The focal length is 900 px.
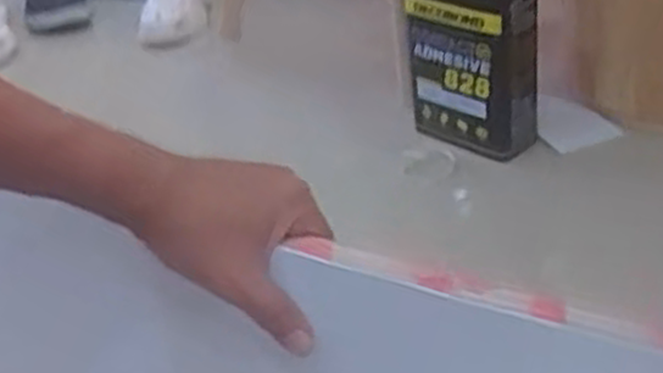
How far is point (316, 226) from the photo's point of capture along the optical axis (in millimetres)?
505

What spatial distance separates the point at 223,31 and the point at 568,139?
0.692m

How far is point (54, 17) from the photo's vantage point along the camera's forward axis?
1.746 metres

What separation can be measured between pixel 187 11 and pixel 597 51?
79.2 centimetres

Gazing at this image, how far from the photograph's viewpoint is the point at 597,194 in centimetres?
116.2

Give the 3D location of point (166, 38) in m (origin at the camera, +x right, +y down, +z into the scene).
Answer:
(-0.281, -0.255, 1.568)

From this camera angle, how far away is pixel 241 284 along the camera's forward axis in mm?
491

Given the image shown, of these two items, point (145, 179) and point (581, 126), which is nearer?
point (145, 179)

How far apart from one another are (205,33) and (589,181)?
0.780 m

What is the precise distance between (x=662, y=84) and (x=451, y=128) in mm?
290

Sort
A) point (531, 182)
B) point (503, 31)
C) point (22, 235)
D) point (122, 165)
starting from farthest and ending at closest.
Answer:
point (531, 182) → point (503, 31) → point (22, 235) → point (122, 165)

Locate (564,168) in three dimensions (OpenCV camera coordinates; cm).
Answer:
(31.1, -2.3, 117.3)

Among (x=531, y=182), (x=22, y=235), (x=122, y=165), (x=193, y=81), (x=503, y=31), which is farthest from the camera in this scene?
(x=193, y=81)

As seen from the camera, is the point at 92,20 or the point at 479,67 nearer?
the point at 479,67

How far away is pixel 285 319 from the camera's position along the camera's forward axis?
0.496 m

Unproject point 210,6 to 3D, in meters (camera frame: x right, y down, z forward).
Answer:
(-0.217, -0.326, 1.642)

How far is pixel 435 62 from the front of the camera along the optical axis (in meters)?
1.142

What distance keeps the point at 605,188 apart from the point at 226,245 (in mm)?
790

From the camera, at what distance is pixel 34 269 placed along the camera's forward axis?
0.733 metres

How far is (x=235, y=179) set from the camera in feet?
1.648

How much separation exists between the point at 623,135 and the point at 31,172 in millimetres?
881

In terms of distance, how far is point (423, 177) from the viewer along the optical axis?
118.7 cm

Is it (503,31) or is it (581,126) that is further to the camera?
(581,126)
